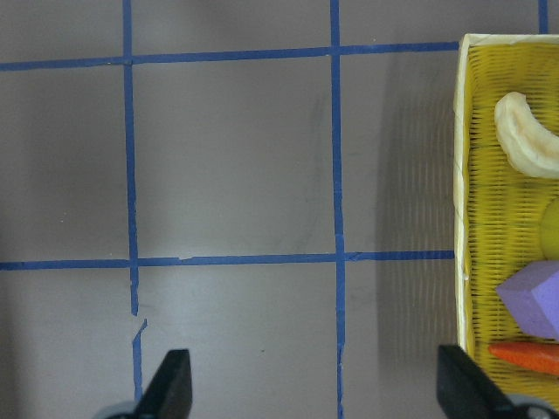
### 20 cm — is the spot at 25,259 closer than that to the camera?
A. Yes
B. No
B

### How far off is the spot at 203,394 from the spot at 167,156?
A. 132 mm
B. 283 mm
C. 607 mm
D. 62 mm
B

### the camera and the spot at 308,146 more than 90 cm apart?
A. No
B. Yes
A

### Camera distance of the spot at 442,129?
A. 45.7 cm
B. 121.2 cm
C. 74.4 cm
A

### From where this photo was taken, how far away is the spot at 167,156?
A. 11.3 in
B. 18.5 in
B

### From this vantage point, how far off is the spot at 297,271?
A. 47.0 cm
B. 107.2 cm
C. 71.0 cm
A

